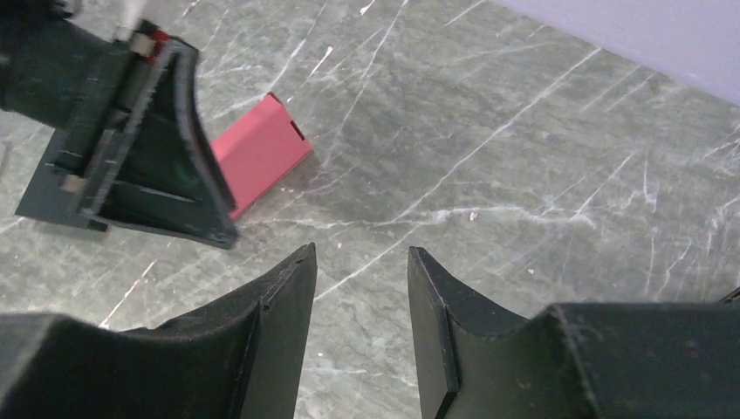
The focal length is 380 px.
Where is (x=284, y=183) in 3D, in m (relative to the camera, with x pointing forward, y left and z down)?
(0.427, 0.105, -0.027)

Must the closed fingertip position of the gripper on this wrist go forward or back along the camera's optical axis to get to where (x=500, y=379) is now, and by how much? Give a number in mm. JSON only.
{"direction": "back", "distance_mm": 99}

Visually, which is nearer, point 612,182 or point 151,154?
point 151,154

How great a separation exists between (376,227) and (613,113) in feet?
0.94

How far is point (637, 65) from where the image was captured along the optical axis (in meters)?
0.42

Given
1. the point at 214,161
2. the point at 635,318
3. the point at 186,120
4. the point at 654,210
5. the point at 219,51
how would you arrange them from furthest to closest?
1. the point at 219,51
2. the point at 654,210
3. the point at 214,161
4. the point at 186,120
5. the point at 635,318

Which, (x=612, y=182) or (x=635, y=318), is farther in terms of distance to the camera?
(x=612, y=182)

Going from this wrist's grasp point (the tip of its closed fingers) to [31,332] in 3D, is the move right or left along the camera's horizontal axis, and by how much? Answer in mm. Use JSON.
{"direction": "left", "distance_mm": 25}

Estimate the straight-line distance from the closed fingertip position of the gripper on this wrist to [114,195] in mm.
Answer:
147

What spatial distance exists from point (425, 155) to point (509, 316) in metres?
0.35

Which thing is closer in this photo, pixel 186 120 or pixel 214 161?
pixel 186 120

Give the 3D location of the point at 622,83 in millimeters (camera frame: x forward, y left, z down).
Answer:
(416, -273, -138)

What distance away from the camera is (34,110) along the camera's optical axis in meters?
0.19

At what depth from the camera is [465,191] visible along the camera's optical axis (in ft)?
1.31

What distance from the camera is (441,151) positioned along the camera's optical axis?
416mm

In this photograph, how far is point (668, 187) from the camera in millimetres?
375

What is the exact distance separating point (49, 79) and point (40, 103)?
0.54 inches

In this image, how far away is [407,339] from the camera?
0.36 metres

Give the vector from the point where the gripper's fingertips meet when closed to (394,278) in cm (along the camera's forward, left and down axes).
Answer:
(23.0, -2.4, 5.2)

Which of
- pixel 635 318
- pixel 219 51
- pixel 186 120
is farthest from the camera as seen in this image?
pixel 219 51

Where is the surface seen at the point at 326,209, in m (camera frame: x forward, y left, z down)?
(0.411, 0.054, 0.002)

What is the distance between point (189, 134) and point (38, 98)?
72 millimetres

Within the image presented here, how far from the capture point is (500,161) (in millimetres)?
405

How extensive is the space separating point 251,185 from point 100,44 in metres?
0.21

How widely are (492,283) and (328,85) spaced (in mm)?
297

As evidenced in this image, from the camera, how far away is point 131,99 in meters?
0.19

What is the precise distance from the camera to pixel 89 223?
16.45 inches
